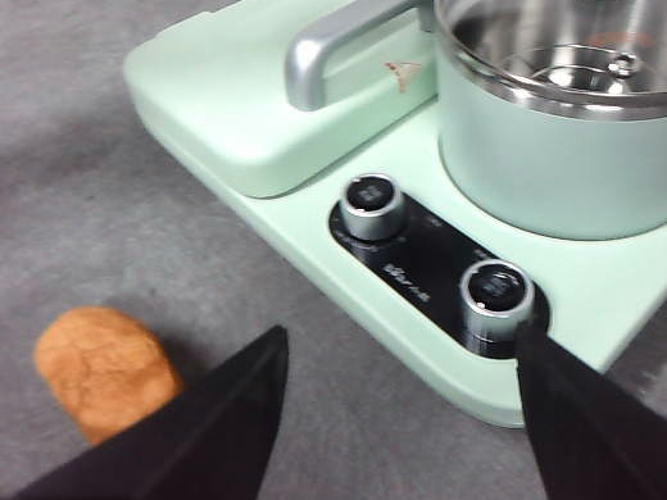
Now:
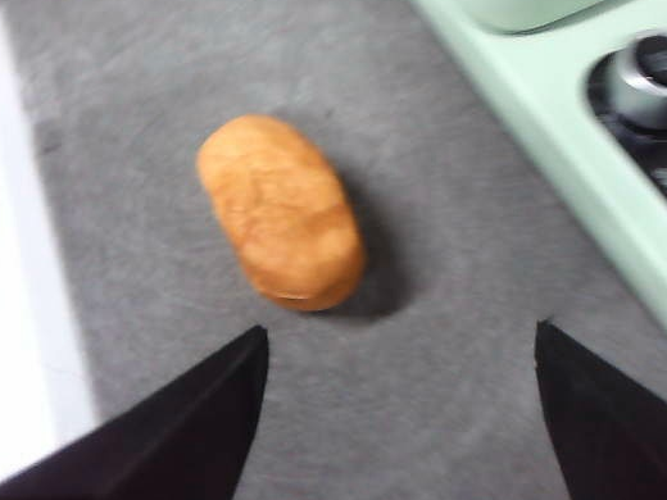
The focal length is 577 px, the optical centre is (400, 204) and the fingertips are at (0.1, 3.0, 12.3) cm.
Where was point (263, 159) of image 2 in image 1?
[89, 340]
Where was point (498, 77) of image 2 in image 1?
[270, 230]
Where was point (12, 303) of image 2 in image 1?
out of view
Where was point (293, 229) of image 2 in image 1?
[120, 388]
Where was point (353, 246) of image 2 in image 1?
[172, 388]
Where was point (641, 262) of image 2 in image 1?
[384, 333]
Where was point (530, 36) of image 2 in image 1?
[285, 197]
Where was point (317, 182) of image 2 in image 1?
[136, 346]
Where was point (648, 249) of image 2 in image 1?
[384, 323]
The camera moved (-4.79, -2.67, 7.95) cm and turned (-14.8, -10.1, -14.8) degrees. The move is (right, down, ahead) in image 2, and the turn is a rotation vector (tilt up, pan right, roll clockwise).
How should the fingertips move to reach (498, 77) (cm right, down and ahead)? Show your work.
Match in image 1: (270, 230)
Lens distortion: small
Corrected for the turn = (270, 230) rotated by (14.8, 10.1, 14.8) degrees = (388, 60)
Parallax in x = 388 - 498 = -110 px
Pixels from centre = 388 - 400 = -12 px
Depth = (focal length × move right - pixels from centre × move ahead) / parallax = (577 × (-4.79) - (-12) × 7.95) / (-110) = (-2763.83 - (-95.4)) / (-110) = -2668.43 / (-110) = 24.3 cm
Right of the camera = (x - centre x) × depth / focal length = (498 - 400) × 24.3 / 577 = 4.1 cm
Down from the camera = (y - centre y) × depth / focal length = (77 - 204) × 24.3 / 577 = -5.3 cm
Offset = (right, down, depth) - fingertips = (4.1, -5.3, 24.3) - (0.1, 3.0, 12.3) = (4.0, -8.3, 12.0) cm
Between the fingers? no
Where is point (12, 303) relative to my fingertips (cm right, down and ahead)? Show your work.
Match in image 1: out of view, so can't triangulate
Depth by eye ≈ 25.9 cm
Right of the camera = (x - centre x) × depth / focal length = (12 - 400) × 25.9 / 577 = -17.4 cm
Down from the camera = (y - centre y) × depth / focal length = (303 - 204) × 25.9 / 577 = 4.4 cm
Offset = (right, down, depth) - fingertips = (-17.4, 4.4, 25.9) - (0.1, 3.0, 12.3) = (-17.5, 1.4, 13.6) cm
Between the fingers? no
